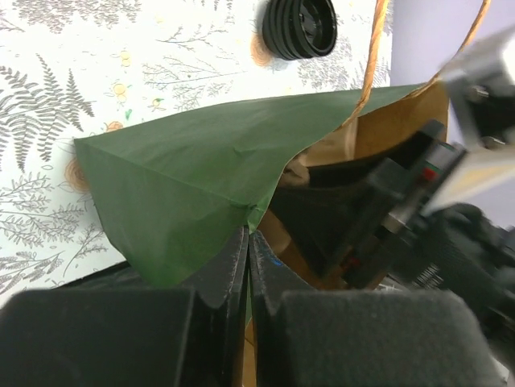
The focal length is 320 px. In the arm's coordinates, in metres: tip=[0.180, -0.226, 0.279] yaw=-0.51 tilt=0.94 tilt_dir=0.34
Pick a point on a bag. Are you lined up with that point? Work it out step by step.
Bag: pixel (178, 181)
Going straight down, the gripper lands at: (88, 172)
Gap right in the picture ≈ -0.008 m (measured parallel to the ground, though from here the point appears right of the landing spot)
Gap up in the picture ≈ 0.020 m (measured parallel to the ground, though from here the point appears below the landing spot)
Picture right, in the arm's axes = (cos(yaw), sin(yaw)) = (cos(-0.51), sin(-0.51)) = (0.873, -0.488)
Picture up, in the arm's axes = (-sin(yaw), cos(yaw)) = (0.488, 0.873)
Move = gap right · picture right + gap up · picture up = -0.008 · (0.873, -0.488) + 0.020 · (0.488, 0.873) = (0.003, 0.021) m
New position = tip + move = (0.180, -0.226) + (0.003, 0.021) = (0.183, -0.205) m
Distance to move = √(0.003² + 0.021²) = 0.021 m
Lined up (within 0.02 m)? 0.021 ≥ 0.02, so no
